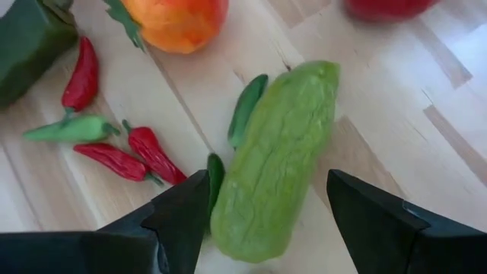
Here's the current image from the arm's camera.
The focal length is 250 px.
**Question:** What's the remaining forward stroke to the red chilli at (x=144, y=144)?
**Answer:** 5.1 cm in the pointing direction.

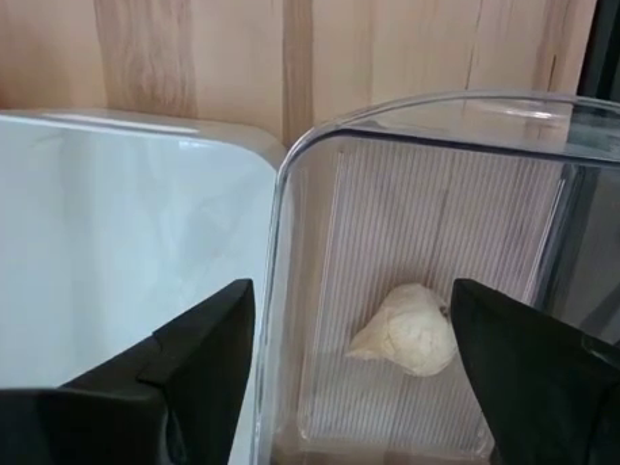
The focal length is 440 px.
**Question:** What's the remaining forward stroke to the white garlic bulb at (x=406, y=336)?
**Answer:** 9.6 cm in the pointing direction.

